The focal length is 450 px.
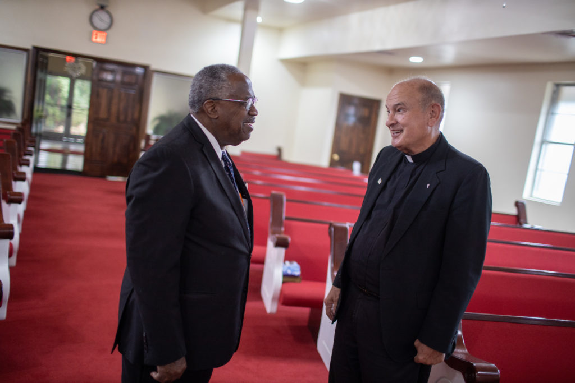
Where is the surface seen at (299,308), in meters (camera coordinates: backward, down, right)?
(-3.37, 0.87, 0.09)

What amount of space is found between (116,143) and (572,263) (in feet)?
25.2

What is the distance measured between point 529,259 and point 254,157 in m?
5.24

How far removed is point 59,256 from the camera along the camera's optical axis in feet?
12.4

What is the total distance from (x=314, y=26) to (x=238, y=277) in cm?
768

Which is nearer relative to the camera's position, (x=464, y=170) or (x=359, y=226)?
(x=464, y=170)

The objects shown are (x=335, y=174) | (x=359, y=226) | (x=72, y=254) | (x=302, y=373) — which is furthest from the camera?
(x=335, y=174)

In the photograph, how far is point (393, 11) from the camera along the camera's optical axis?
641 cm

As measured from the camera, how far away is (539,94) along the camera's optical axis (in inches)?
252

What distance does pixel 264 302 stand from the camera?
3.30 meters

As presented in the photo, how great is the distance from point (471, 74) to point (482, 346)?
6.68 meters

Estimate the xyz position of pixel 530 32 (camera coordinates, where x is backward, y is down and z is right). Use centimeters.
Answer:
(-472, -166, 254)

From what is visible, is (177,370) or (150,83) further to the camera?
(150,83)

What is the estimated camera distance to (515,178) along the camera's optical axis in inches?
265

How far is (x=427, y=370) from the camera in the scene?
1.42m

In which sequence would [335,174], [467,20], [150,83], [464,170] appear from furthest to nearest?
[150,83] → [335,174] → [467,20] → [464,170]

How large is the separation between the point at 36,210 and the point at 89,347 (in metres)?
3.48

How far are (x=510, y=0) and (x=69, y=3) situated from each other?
687 centimetres

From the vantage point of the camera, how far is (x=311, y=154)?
9.37 metres

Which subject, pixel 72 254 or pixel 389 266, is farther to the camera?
pixel 72 254

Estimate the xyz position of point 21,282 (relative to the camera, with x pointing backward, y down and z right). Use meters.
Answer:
(-3.11, 0.63, -1.83)

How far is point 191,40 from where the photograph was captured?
8547 mm

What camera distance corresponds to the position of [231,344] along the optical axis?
4.15 ft
